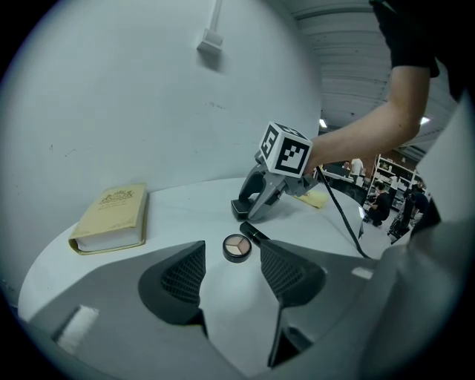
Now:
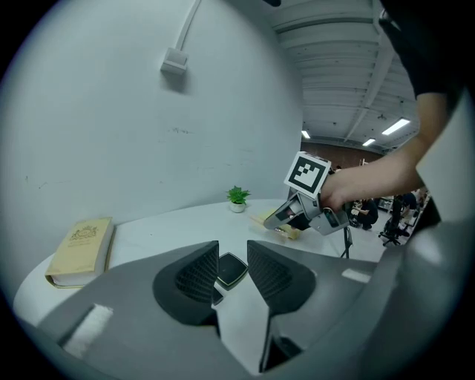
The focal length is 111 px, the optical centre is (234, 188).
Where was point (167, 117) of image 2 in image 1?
[203, 92]
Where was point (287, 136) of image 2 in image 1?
[307, 121]
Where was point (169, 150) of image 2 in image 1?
[204, 123]
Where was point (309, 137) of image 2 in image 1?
[325, 126]
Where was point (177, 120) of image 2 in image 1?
[212, 96]
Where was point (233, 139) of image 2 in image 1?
[259, 119]
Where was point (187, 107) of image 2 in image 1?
[221, 85]
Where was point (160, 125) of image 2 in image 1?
[197, 99]
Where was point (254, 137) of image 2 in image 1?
[277, 119]
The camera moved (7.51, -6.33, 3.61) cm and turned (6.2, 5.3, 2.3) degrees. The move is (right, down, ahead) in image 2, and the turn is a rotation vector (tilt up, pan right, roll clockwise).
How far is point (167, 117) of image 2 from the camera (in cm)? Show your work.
In image 1: (203, 92)
Lens distortion: too large to triangulate
Depth: about 31.9 cm
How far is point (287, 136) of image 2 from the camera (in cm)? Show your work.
In image 1: (307, 121)
Lens distortion: too large to triangulate
Depth: about 110.5 cm
